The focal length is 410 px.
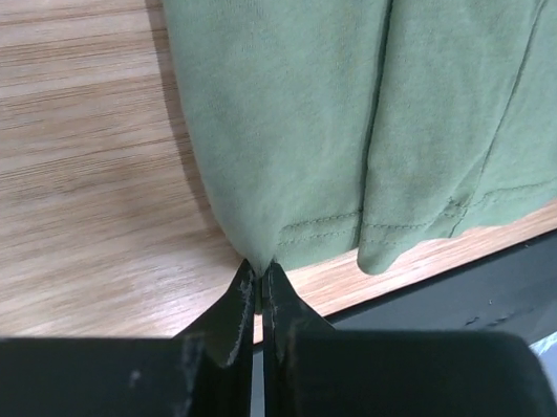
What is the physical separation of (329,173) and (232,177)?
0.122 feet

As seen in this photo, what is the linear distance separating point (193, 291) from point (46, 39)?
0.090 meters

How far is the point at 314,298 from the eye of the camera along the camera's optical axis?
17.8cm

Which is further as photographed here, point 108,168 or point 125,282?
point 125,282

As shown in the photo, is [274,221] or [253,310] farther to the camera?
[274,221]

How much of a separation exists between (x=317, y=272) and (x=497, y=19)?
10.9 centimetres

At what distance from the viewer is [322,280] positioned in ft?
0.572

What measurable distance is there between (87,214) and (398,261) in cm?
13.4

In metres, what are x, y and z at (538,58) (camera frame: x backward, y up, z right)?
(-0.151, 0.055, 0.094)

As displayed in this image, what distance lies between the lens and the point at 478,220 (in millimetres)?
186

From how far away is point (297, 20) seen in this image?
11.2 centimetres

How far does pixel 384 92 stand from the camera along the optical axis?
0.440 feet

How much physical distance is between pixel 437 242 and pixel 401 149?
73 millimetres

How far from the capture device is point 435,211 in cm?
15.9

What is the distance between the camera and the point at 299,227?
14.9 centimetres

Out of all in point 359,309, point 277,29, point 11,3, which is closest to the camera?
point 11,3

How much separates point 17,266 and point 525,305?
11.05 inches

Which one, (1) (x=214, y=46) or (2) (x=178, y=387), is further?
(1) (x=214, y=46)

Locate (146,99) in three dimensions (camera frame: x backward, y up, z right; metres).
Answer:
(-0.108, 0.029, -0.035)

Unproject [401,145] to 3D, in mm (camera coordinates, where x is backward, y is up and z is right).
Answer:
(-142, 22, 42)

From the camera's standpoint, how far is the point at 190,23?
100 millimetres

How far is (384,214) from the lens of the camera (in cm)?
15.3

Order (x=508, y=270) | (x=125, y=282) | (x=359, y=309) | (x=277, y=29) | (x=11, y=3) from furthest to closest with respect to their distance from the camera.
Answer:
(x=508, y=270) → (x=359, y=309) → (x=125, y=282) → (x=277, y=29) → (x=11, y=3)
